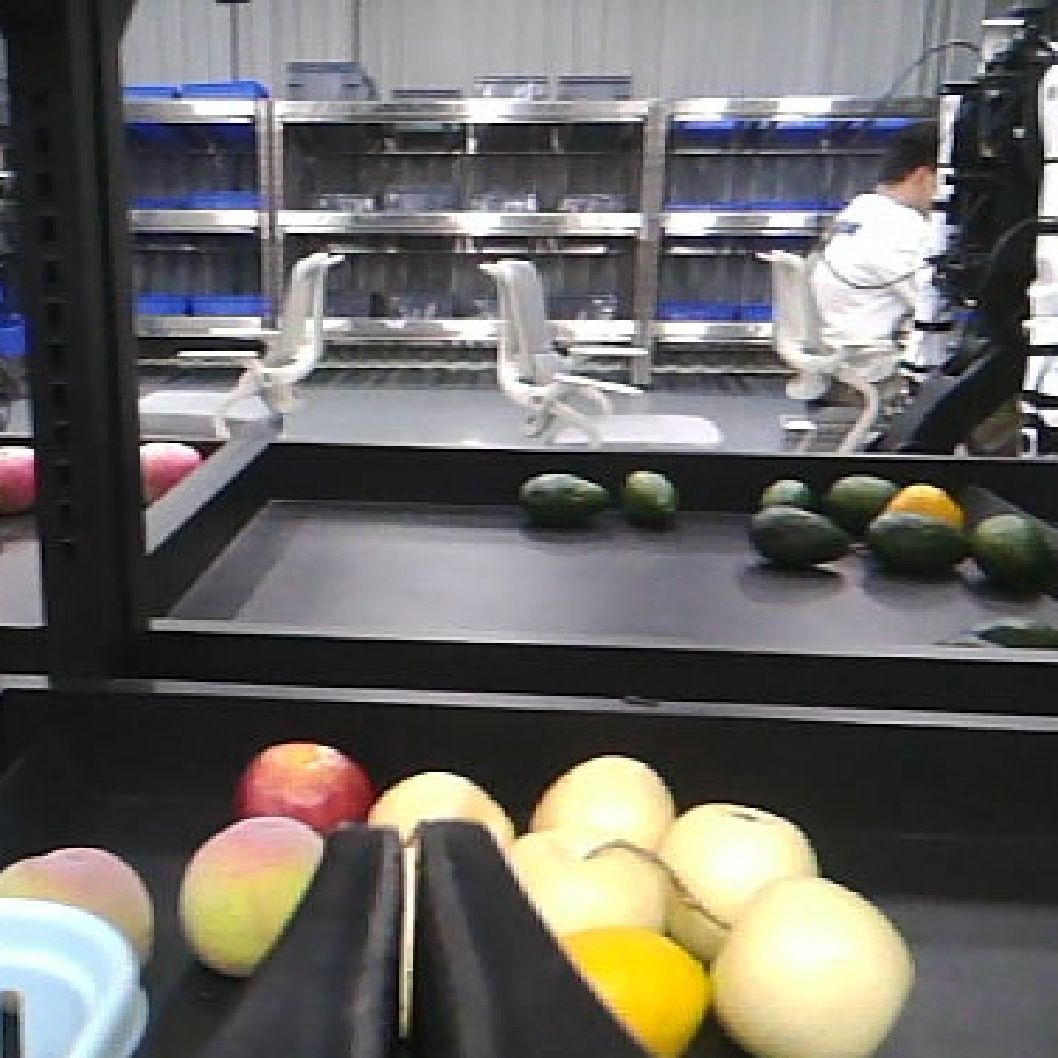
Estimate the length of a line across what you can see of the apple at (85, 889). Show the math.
Real span ≈ 6.6 cm
Opposite edges: (20, 861), (151, 918)
Span in the image = √((151 - 20)² + (918 - 861)²) = 143 px
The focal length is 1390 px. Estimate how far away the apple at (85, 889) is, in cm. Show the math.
Depth = focal length · real span / span in the image = 1390 · 6.6 / 143 = 64.2 cm
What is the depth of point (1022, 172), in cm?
227.7
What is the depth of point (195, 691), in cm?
85.5
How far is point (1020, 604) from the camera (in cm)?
126.9
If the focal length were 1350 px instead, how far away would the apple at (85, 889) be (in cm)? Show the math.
Depth = focal length · real span / span in the image = 1350 · 6.6 / 143 = 62.3 cm
